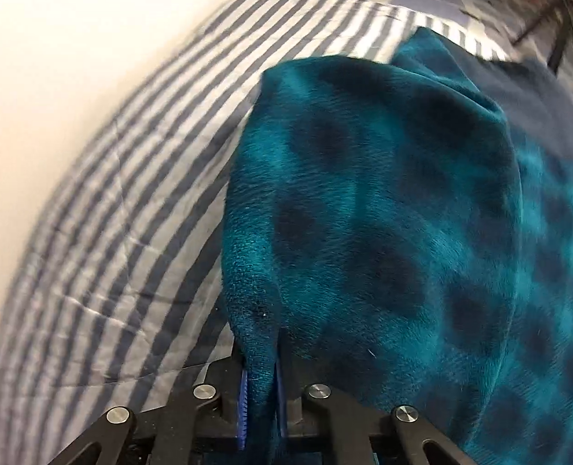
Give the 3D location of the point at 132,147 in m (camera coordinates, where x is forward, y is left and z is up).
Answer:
(0.234, 0.144, 0.085)

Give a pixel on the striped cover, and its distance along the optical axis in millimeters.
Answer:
(120,215), 209 millimeters

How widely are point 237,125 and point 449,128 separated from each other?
0.573ft

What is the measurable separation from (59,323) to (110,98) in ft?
0.848

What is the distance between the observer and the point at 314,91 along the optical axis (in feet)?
0.592

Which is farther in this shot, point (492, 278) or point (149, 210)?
point (149, 210)

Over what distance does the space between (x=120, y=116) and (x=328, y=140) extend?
0.235 m

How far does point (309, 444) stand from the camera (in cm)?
6.4

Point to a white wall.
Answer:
(14,96)

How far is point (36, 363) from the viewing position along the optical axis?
0.168 metres

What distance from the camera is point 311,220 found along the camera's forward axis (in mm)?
161

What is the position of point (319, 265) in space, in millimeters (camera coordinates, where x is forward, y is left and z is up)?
(157, -18, -18)

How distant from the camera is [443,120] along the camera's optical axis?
0.181 metres

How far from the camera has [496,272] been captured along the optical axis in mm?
157

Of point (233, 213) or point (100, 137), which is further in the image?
point (100, 137)

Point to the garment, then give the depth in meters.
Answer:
(382,215), 0.165 meters

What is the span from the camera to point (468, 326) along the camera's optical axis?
0.147m

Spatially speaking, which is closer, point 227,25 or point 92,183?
point 92,183

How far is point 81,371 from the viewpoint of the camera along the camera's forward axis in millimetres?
166

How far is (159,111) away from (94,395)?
27.0 centimetres
